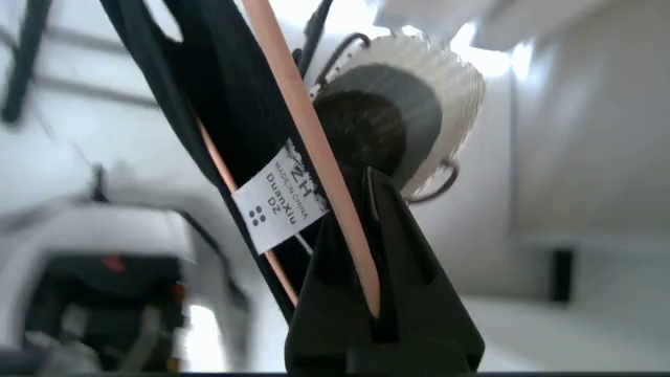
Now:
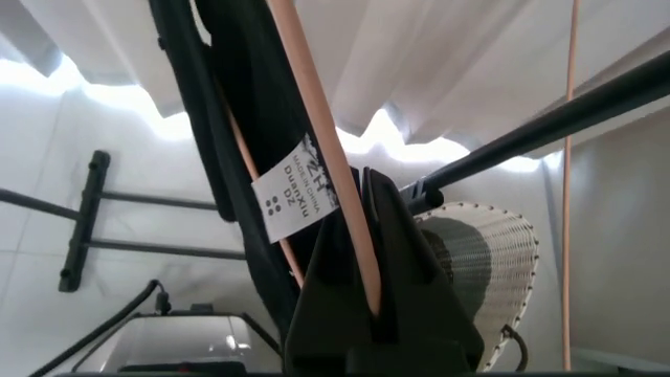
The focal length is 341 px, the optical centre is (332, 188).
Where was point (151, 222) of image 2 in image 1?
[99, 67]
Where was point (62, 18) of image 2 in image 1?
out of view
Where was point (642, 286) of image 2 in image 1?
[581, 170]
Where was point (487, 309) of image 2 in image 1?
[431, 157]
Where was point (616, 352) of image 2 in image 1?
[549, 233]
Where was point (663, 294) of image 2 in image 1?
[598, 175]
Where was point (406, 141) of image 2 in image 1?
[376, 21]
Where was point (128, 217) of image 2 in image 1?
[74, 58]
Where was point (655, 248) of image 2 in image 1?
[599, 133]
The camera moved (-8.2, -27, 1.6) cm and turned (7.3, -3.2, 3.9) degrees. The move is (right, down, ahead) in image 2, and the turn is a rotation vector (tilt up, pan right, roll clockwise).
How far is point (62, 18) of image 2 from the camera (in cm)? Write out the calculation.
Match in image 1: out of view, so can't triangulate
Estimated depth ≈ 72.5 cm
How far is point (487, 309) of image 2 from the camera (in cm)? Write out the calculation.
Match in image 1: (431, 157)
Lens distortion: small
With the camera's turn undone = (431, 157) rotated by (-7.3, 3.2, -3.9) degrees = (451, 193)
Disparity in y = 193 - 309 = -116 px
Pixels from centre = 193 - 188 = 5 px
Depth = (focal length · move down - pixels from centre · move ahead) / disparity = (341 · (-27) - 5 · 1.6) / (-116) = (-9207 - 8) / (-116) = -9215 / (-116) = 79.4 cm
